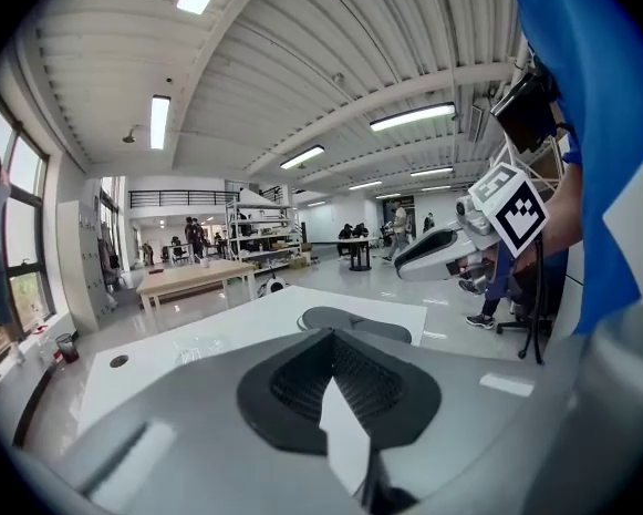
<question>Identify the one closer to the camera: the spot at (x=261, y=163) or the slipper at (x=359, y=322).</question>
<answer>The slipper at (x=359, y=322) is closer to the camera.</answer>
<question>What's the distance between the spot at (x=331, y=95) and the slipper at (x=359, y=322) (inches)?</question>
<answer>It comes to 101.2 in.</answer>
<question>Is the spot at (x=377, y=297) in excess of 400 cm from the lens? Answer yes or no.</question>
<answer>no</answer>
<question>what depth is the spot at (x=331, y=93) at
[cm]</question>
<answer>The camera is 157.4 cm from the spot at (x=331, y=93).</answer>
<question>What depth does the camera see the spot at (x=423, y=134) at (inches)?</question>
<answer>About 95.4 in from the camera.</answer>
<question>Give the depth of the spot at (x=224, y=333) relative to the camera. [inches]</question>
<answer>Maybe 16.4 in.</answer>
